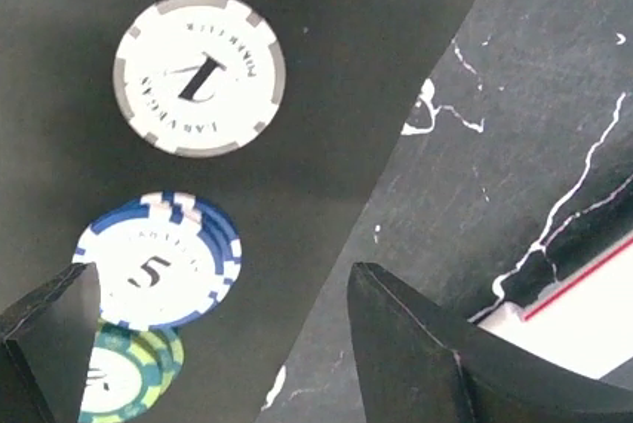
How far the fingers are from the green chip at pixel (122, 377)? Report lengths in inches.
That's about 2.5 in.

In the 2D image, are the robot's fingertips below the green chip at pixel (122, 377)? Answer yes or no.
No.

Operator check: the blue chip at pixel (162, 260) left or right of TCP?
Should be left.

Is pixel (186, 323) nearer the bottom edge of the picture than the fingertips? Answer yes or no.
Yes.

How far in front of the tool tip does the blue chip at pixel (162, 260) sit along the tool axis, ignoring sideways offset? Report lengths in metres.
0.013 m more.

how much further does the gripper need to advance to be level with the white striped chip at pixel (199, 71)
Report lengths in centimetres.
I'd say 3.6 cm.

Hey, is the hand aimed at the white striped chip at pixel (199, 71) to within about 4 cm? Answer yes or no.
Yes

